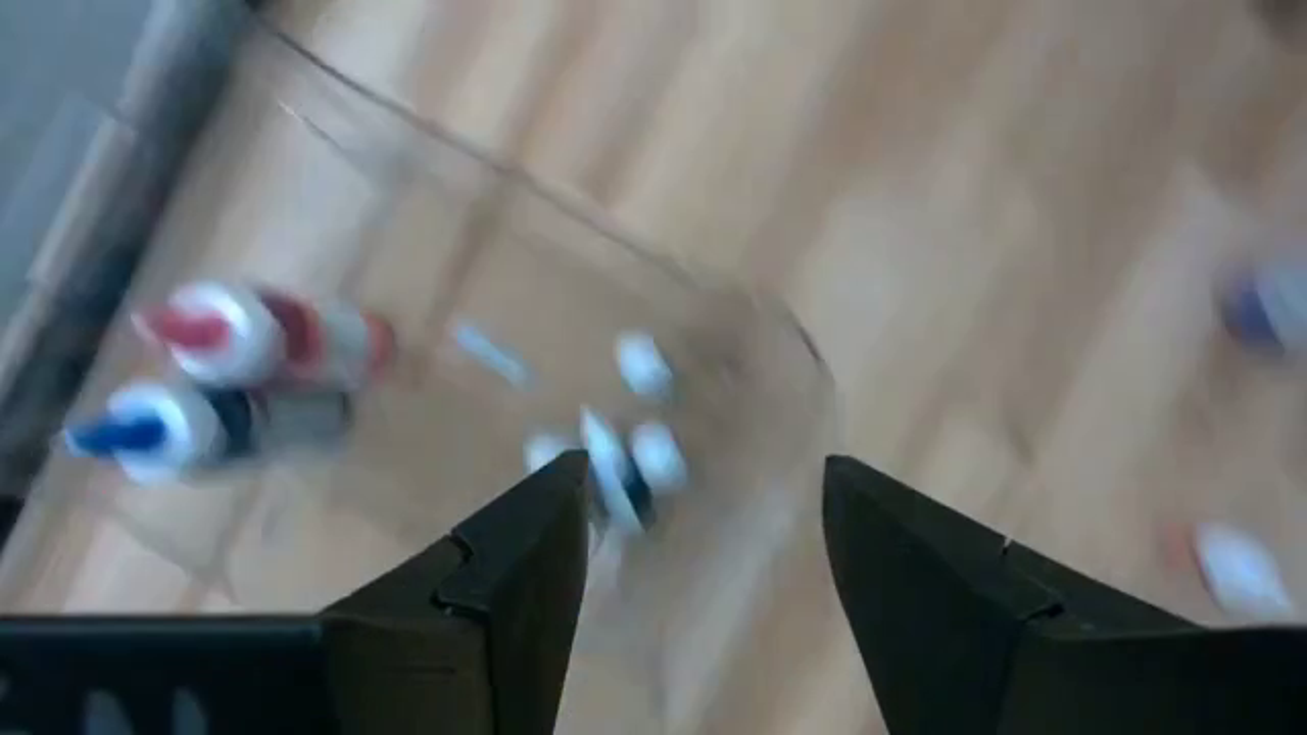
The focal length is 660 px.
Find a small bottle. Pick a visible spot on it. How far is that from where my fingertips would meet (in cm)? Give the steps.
Where the fingertips would meet: pixel (720, 488), depth ≈ 11.0 cm
Small bottle: pixel (248, 335), depth ≈ 20.5 cm
Forward = object depth − fingertip depth = 20.5 − 11.0 = 9.5 cm
Right of the fingertips ≈ -13.9 cm
Down from the fingertips ≈ -3.1 cm
Total distance = √(forward² + right² + down²) = √(9.5² + (-13.9)² + (-3.1)²) = 17.1 cm
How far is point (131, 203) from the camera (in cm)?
30.5
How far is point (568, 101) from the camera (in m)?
0.30
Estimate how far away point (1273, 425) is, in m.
0.29
